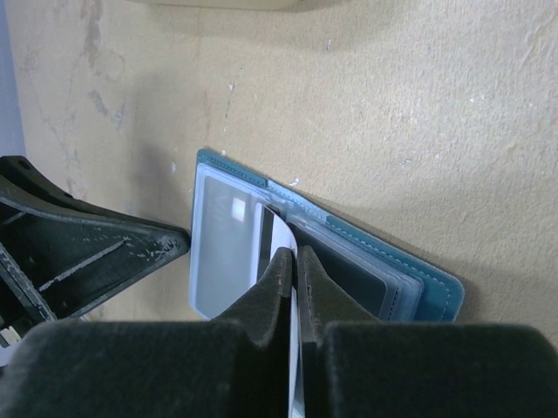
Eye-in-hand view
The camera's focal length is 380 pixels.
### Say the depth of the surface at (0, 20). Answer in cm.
Depth: 52.4 cm.

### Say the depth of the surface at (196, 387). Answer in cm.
Depth: 3.1 cm.

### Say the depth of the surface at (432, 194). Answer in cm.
Depth: 12.4 cm.

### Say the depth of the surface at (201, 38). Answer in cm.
Depth: 20.4 cm.

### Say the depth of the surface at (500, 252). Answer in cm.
Depth: 11.1 cm.

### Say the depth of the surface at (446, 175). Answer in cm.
Depth: 12.0 cm.

